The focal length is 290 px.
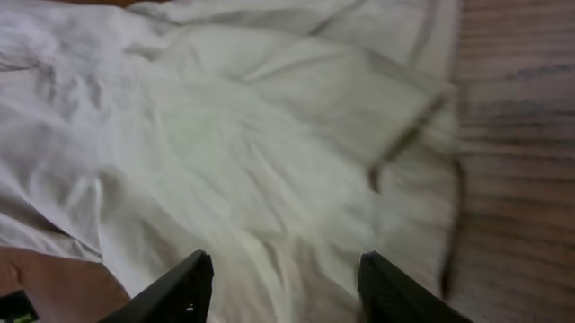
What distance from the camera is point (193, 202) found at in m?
0.270

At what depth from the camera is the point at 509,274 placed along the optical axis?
13.2 cm

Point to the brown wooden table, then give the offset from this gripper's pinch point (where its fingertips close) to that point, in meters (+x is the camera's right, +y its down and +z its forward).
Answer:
(520, 135), offset (0.105, -0.046, 0.033)

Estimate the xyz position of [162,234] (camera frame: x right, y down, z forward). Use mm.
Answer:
(-127, 77, 301)

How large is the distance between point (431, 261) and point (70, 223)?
1.275ft

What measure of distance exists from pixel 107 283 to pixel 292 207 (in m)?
0.347

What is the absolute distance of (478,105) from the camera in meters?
0.136

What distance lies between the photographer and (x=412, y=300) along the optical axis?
6.1 centimetres

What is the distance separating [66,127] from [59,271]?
320mm

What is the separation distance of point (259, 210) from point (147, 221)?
157 mm

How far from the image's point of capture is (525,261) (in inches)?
5.07

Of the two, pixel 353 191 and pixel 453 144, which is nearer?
pixel 453 144

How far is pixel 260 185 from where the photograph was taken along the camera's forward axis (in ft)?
0.720

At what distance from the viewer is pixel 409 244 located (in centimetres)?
15.8

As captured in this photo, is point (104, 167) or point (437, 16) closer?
point (437, 16)

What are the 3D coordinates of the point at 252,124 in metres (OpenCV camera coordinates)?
(-0.024, -0.027, 0.220)

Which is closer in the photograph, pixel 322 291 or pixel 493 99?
pixel 493 99

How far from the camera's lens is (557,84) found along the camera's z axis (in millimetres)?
120
